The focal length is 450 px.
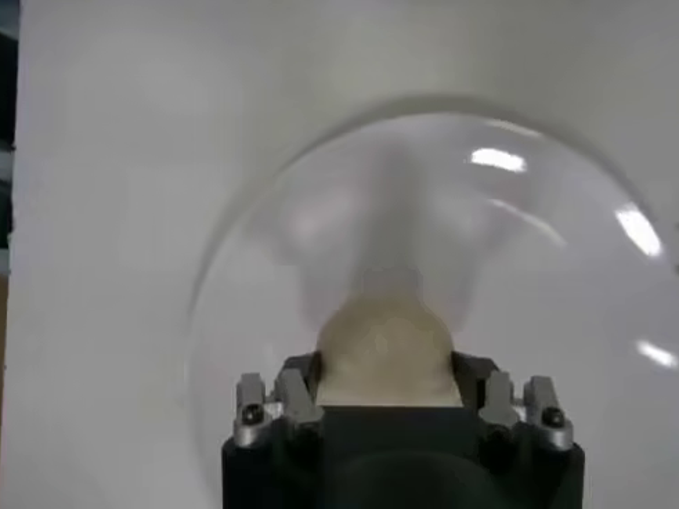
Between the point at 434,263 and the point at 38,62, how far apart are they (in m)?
0.288

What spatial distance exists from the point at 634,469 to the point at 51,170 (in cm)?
42.4

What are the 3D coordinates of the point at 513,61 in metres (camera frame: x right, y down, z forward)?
(0.117, -0.130, 0.297)

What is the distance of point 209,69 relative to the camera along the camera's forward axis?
30.1cm

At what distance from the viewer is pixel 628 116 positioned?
0.296 m

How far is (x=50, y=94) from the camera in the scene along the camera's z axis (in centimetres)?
30.2

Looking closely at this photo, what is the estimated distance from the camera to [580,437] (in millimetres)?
286

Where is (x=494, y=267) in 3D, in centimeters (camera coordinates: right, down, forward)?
(10.2, 0.9, 29.1)

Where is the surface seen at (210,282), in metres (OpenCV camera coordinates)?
(-0.078, 0.017, 0.280)

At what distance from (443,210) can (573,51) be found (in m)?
0.143

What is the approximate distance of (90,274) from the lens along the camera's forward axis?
0.978 feet

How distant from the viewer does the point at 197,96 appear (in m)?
0.300

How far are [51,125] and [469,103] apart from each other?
272mm

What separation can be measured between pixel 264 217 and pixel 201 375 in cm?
10.5

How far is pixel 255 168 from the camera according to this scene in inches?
11.75

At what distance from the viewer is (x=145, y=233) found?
0.979ft

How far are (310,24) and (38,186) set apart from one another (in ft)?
0.672

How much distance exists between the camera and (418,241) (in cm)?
29.1
